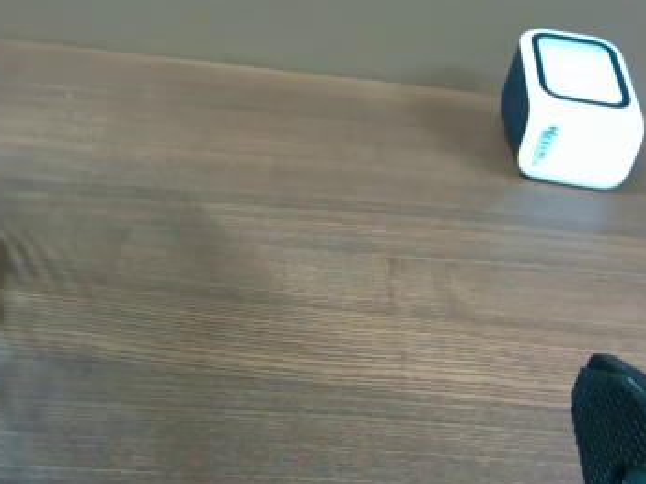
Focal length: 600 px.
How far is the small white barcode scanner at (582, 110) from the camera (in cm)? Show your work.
Actual span ≈ 10.8 cm
Opposite edges: (504, 97), (643, 121)
Span in pixels = √((643 - 504)² + (121 - 97)²) = 141 px
Depth = focal length · actual span / span in pixels = 600 · 10.8 / 141 = 46.0 cm
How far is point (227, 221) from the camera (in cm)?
39.5
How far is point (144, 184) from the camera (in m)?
0.420
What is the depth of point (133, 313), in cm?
32.0
